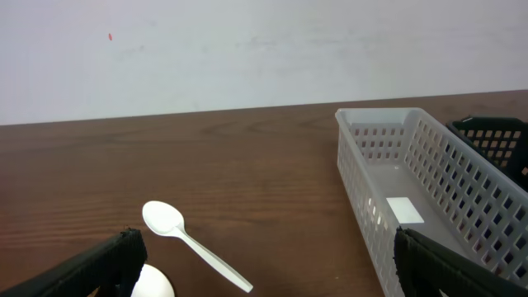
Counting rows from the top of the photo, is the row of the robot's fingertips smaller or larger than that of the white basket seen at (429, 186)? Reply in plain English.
The row number is larger for the robot's fingertips.
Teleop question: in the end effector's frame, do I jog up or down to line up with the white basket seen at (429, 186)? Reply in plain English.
To aim directly at the white basket seen at (429, 186), the end effector must shift, in its own frame, down.
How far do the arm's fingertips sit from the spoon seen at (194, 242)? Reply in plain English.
The fingertips are 8.8 inches from the spoon seen at (194, 242).
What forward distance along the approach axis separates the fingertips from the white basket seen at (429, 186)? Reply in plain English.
Roughly 8.7 inches.
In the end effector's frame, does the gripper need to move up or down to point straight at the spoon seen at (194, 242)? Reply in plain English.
For pointing at the spoon seen at (194, 242), the required vertical shift in the end effector's frame is down.
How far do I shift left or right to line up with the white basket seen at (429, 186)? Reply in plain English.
8.4 inches to the right.
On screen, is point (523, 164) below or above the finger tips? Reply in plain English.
In the image, point (523, 164) is above the finger tips.
